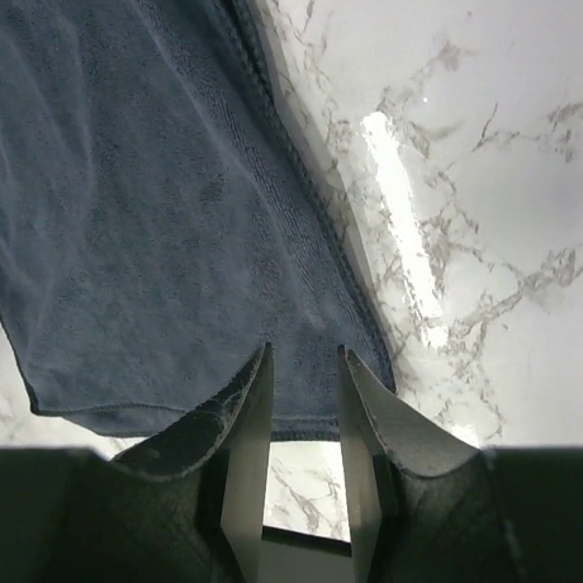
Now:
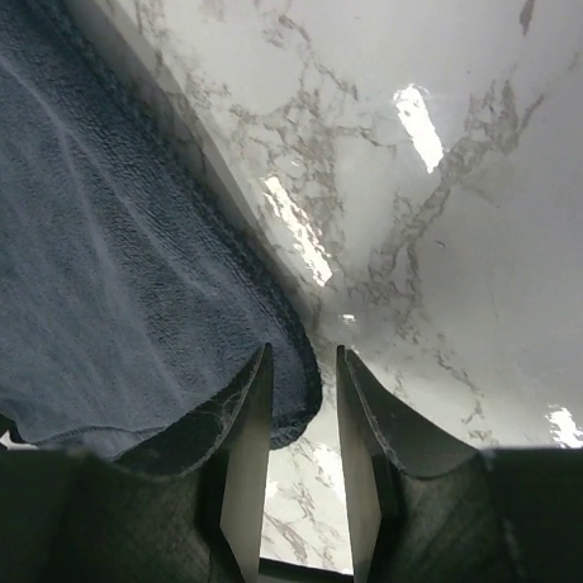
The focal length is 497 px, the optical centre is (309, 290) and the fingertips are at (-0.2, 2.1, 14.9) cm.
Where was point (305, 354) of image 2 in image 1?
[388, 379]
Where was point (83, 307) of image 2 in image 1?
[182, 310]
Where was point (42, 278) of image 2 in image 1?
[147, 280]
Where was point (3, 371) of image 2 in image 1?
[62, 346]
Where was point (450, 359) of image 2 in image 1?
[489, 396]
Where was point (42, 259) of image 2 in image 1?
[156, 267]
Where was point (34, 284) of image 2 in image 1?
[135, 283]
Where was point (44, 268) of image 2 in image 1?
[155, 273]
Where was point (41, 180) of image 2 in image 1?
[187, 212]
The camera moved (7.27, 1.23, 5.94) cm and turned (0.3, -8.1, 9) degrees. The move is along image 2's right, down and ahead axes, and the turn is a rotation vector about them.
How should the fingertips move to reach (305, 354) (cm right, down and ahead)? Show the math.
Match in image 1: (388, 379)
Lens distortion: small
With the camera's turn undone = (388, 379) rotated by (-0.3, 8.1, -9) degrees = (476, 365)
Parallax in x = 476 − 305 = 171 px
Pixels from centre = 476 − 309 = 167 px
Depth = (focal length × move right − pixels from centre × move ahead) / parallax = (497 × 7.27 − 167 × 5.94) / 171 = (3613.19 − 991.98) / 171 = 2621.21 / 171 = 15.3 cm
Right of the camera = (x − centre x) × depth / focal length = (305 − 309) × 15.3 / 497 = -0.1 cm
Down from the camera = (y − centre y) × depth / focal length = (354 − 290) × 15.3 / 497 = 2.0 cm
From the fingertips = (right, down, depth) − fingertips = (-0.1, 2.0, 15.3) − (-0.2, 2.1, 14.9) = (0.1, -0.1, 0.4) cm
Would closing now pinch that exact spot? yes
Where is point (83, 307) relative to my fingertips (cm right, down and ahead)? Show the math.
Match in image 1: (182, 310)
Lens distortion: small
With the camera's turn undone = (182, 310) rotated by (-0.3, 8.1, -9) degrees = (259, 326)
Parallax in x = 259 − 83 = 176 px
Pixels from centre = 259 − 309 = -50 px
Depth = (focal length × move right − pixels from centre × move ahead) / parallax = (497 × 7.27 − (-50) × 5.94) / 176 = (3613.19 − (-297)) / 176 = 3910.19 / 176 = 22.2 cm
Right of the camera = (x − centre x) × depth / focal length = (83 − 309) × 22.2 / 497 = -10.1 cm
Down from the camera = (y − centre y) × depth / focal length = (307 − 290) × 22.2 / 497 = 0.8 cm
From the fingertips = (right, down, depth) − fingertips = (-10.1, 0.8, 22.2) − (-0.2, 2.1, 14.9) = (-9.9, -1.3, 7.3) cm
Would closing now pinch that exact spot? no
